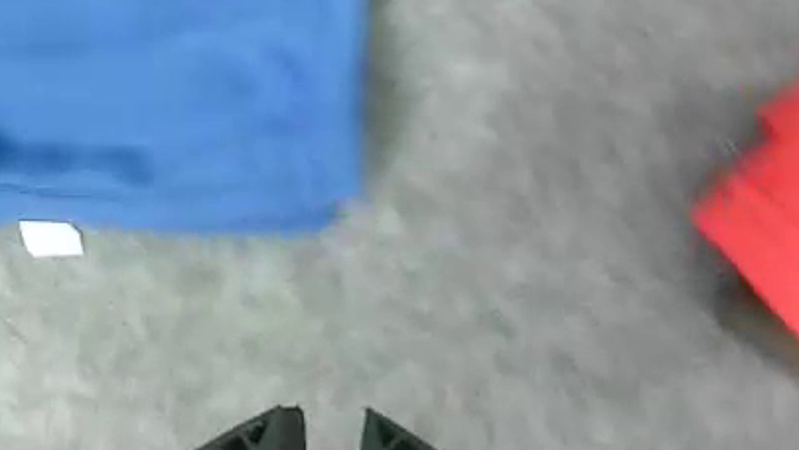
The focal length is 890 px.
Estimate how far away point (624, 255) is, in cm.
25.6
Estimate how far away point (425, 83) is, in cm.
24.6
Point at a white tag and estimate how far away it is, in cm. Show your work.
Position in the image: (54, 237)
Opposite edges: (22, 239), (81, 239)
Span in pixels = 81 - 22 = 59 px
Physical span ≈ 1.6 cm
Depth = focal length * physical span / span in pixels = 890 * 1.6 / 59 = 24.1 cm
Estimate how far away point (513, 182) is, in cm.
25.1
